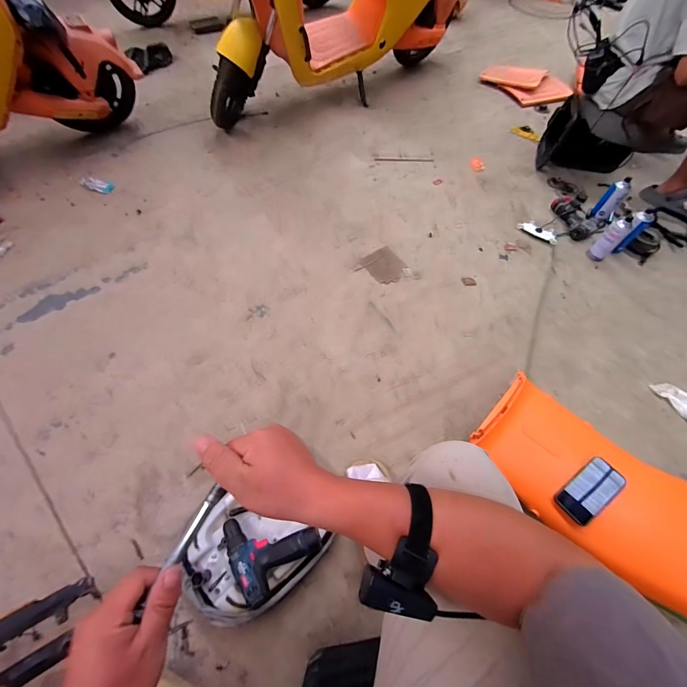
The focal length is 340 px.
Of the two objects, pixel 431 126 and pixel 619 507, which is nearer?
pixel 619 507

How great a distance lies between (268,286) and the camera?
1.14 metres

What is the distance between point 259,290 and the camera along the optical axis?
1.14 meters

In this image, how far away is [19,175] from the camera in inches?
57.56

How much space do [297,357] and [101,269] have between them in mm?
788

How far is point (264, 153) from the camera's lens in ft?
4.95

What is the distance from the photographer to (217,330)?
41.63 inches

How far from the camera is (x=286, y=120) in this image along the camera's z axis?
164.9 cm

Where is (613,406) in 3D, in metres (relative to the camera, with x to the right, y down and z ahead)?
(0.759, 0.178, 0.955)

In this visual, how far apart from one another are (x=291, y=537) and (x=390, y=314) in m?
0.68

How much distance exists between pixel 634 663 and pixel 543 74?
86.12 inches

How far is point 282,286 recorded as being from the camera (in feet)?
3.75

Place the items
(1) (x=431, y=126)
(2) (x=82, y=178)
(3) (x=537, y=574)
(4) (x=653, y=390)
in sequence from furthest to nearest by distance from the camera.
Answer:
(1) (x=431, y=126) > (2) (x=82, y=178) > (4) (x=653, y=390) > (3) (x=537, y=574)

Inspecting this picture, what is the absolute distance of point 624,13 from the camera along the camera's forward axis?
1131 mm

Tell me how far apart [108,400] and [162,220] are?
28.33 inches

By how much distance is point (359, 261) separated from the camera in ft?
3.97

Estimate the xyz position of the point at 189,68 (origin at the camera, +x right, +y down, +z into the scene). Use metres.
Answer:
(-0.846, -1.509, 1.864)

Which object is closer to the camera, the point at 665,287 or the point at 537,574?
the point at 537,574

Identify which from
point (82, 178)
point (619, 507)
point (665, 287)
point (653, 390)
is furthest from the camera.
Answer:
point (82, 178)

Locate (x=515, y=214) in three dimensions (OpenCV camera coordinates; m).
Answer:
(0.685, -0.511, 1.348)

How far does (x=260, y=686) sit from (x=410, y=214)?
1.41 meters

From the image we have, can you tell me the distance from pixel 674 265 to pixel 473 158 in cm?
86.5

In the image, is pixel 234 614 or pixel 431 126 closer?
pixel 234 614
